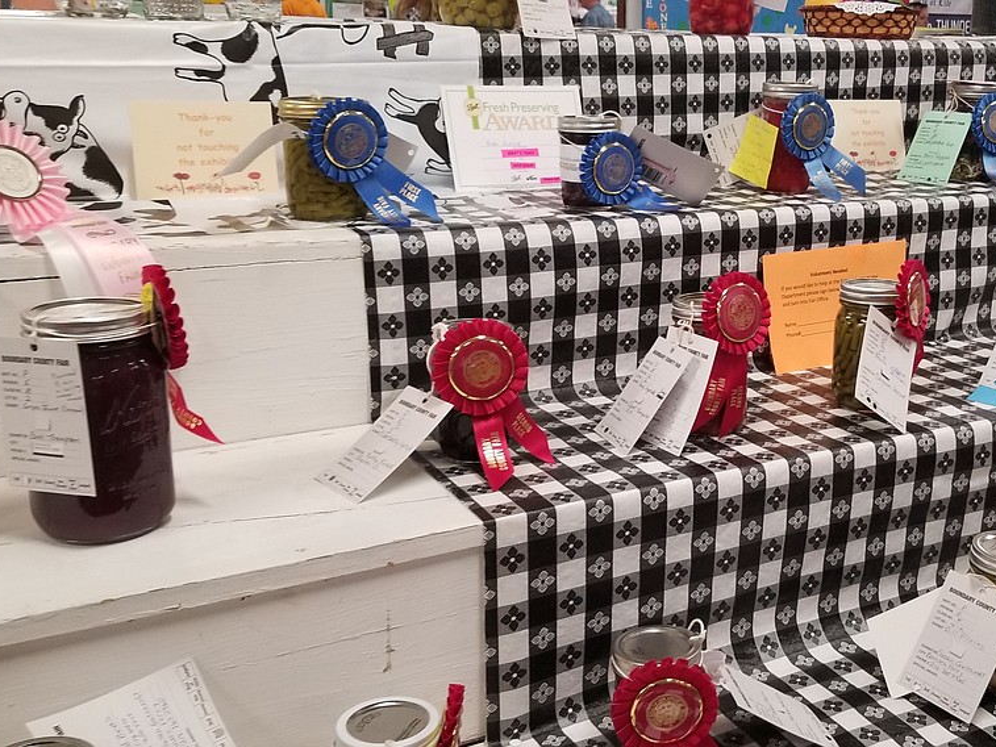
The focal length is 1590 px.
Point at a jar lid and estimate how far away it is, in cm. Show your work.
Position in the image: (86, 320)
Edges: (21, 321), (149, 320)
Apparent size = sqrt((149 - 21)^2 + (321 - 320)^2) = 128 px
True size: about 9.3 cm
Distance from the camera = focal length * true size / apparent size = 1590 * 9.3 / 128 = 115.5 cm
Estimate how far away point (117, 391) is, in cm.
116.4
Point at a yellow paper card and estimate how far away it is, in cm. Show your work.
Position in the image: (198, 149)
Edges: (133, 149), (275, 155)
Apparent size = sqrt((275 - 133)^2 + (155 - 149)^2) = 142 px
True size: about 13.9 cm
Distance from the camera = focal length * true size / apparent size = 1590 * 13.9 / 142 = 155.6 cm
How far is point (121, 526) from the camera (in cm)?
119.7
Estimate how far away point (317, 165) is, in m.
1.452
